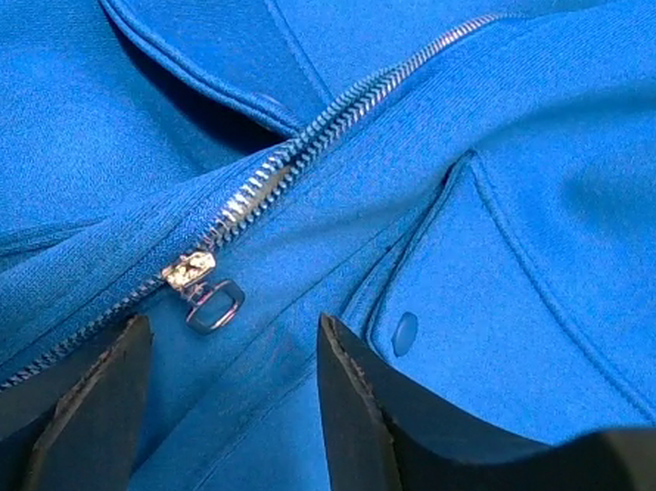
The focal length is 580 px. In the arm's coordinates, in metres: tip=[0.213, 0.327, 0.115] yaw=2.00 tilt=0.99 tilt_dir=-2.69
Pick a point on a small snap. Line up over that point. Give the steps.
Small snap: pixel (404, 333)
Going straight down, the gripper lands at: (235, 329)
Offset right in the picture ≈ 0.050 m
Offset up in the picture ≈ -0.001 m
Picture right, in the arm's axes = (cos(yaw), sin(yaw)) = (cos(2.00), sin(2.00)) = (-0.416, 0.909)
Picture up, in the arm's axes = (-sin(yaw), cos(yaw)) = (-0.909, -0.416)
Move = offset right · picture right + offset up · picture up = 0.050 · (-0.416, 0.909) + (-0.001) · (-0.909, -0.416) = (-0.020, 0.046) m
New position = tip + move = (0.213, 0.327) + (-0.020, 0.046) = (0.193, 0.373) m
Length of the move = √((-0.020)² + 0.046²) = 0.050 m
Lined up to begin with (within 0.02 m)? 0.050 ≥ 0.02, so no
